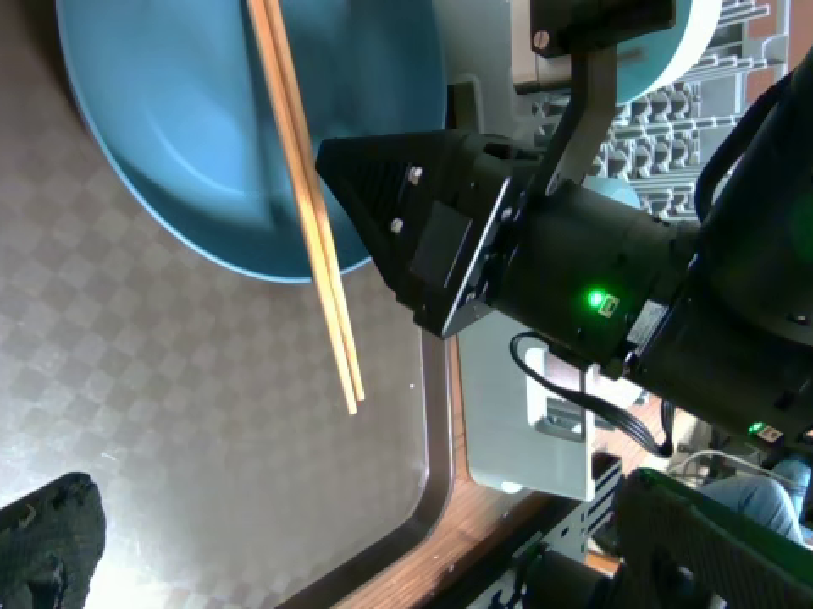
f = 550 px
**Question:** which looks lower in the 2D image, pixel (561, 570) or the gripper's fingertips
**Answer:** In the 2D image, pixel (561, 570) appears lower than the gripper's fingertips.

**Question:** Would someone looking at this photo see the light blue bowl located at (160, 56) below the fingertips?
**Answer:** No.

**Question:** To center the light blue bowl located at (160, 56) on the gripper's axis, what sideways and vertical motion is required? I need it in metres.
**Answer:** It's 0.089 metres left and 0.064 metres up in the gripper's frame.

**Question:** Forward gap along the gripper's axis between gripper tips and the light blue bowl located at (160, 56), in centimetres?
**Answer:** I'd say 20.4 centimetres.

